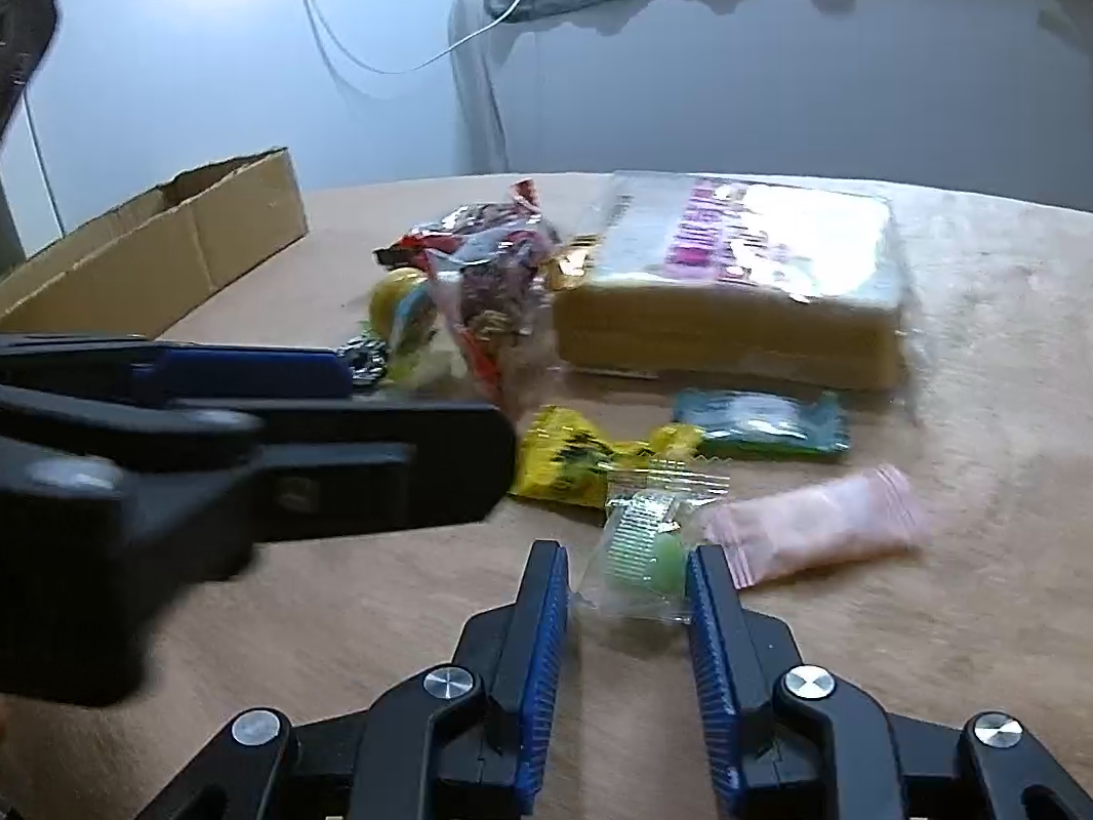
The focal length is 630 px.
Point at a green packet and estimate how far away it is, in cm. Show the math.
Location: (737, 423)
Edges: (684, 423), (846, 423)
Span in pixels = 846 − 684 = 162 px
Actual span ≈ 4.4 cm
Distance = focal length × actual span / span in pixels = 630 × 4.4 / 162 = 17.1 cm
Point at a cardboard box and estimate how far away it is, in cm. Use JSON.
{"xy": [139, 265], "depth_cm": 26.4}
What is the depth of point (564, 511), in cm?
15.1
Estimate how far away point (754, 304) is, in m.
0.173
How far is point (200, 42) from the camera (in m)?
0.406
